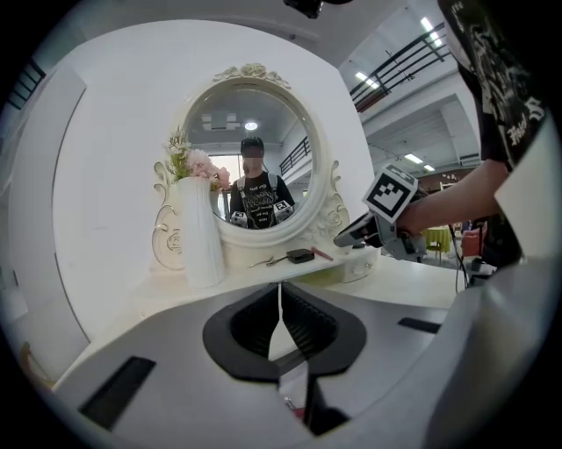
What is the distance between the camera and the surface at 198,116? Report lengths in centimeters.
33.8 centimeters
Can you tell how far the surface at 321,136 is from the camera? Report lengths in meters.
0.445 meters
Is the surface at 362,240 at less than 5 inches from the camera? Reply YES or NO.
NO
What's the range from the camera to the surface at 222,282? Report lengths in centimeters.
26.9 centimeters
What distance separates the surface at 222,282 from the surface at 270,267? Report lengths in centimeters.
13.0 centimeters
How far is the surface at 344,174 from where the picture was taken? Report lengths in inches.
20.1 inches
